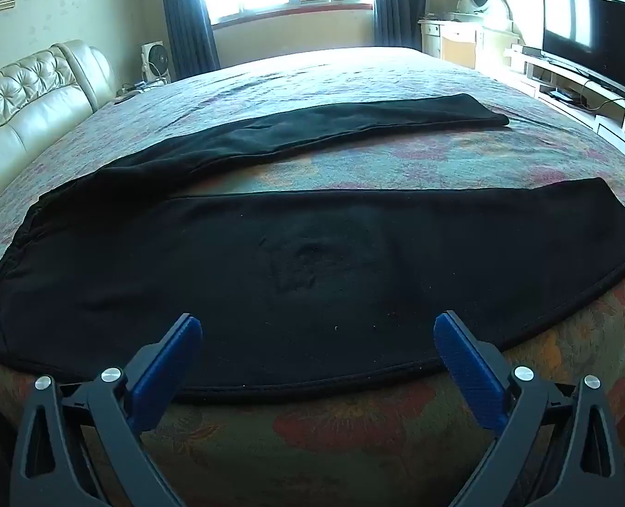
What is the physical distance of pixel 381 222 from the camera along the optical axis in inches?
8.18

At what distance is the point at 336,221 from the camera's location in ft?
0.70

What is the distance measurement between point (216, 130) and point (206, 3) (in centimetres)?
289.4

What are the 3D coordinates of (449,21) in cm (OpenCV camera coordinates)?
(116.0, -194.9, 160.7)

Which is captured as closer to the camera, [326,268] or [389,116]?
[326,268]

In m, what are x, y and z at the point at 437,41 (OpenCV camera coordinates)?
(1.154, -1.938, 1.903)

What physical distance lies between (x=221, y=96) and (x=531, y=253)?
71.6 cm

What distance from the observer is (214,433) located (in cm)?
11.7

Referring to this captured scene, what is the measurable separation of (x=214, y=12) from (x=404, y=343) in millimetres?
3377

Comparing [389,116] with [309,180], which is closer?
[309,180]

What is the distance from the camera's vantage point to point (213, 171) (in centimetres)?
29.9

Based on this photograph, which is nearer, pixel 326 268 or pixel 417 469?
pixel 417 469

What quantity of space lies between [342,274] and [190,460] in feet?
0.46

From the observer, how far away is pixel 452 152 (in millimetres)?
284

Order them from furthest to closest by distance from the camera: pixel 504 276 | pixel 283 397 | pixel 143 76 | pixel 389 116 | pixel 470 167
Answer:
pixel 143 76
pixel 389 116
pixel 470 167
pixel 504 276
pixel 283 397

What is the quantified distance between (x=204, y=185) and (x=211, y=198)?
4.1 centimetres

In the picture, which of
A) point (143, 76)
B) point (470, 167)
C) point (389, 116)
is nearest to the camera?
point (470, 167)

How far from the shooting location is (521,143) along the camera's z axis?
296 millimetres

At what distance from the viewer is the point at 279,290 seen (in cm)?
17.3

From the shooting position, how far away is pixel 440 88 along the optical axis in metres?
0.50

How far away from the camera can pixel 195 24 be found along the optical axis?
193.7cm

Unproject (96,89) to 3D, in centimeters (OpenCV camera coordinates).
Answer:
(-134.1, -97.3, 115.5)

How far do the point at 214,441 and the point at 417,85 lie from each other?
0.67 metres
